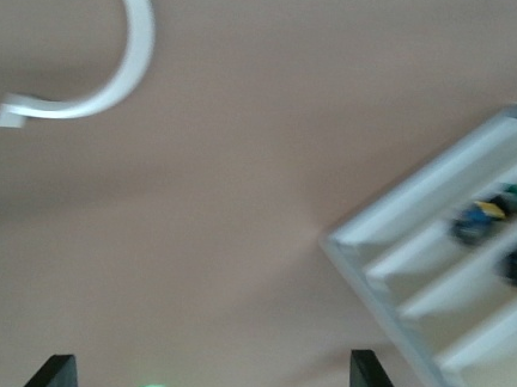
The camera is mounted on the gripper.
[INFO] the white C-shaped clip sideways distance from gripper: Left: 8 in.
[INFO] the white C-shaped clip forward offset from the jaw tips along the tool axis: 10 in.
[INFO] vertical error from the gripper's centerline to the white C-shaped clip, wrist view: Up: 4 in.
